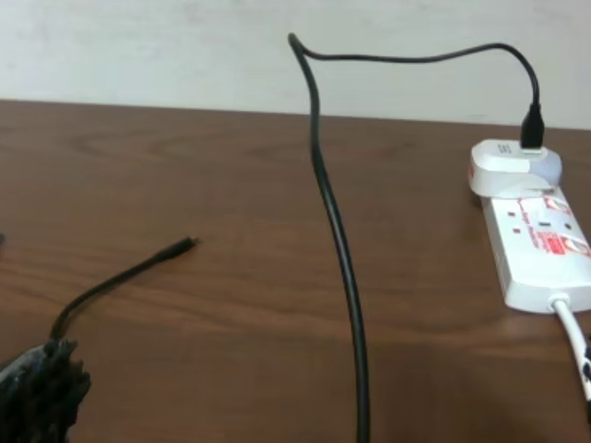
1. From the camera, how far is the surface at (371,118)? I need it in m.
about 0.607m
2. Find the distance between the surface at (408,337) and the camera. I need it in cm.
about 32.3cm
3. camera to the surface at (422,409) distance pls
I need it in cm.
about 28.1cm
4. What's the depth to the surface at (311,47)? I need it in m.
about 0.572m
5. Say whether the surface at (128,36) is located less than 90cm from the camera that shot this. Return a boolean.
true
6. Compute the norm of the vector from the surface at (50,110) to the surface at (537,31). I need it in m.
about 0.571m
